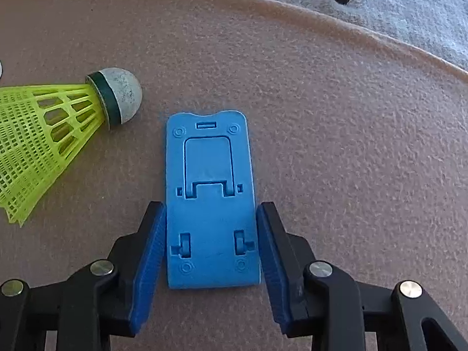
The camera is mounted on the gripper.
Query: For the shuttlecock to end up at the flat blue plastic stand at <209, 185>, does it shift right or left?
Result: right
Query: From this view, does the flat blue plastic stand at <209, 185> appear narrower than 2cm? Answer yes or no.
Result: no
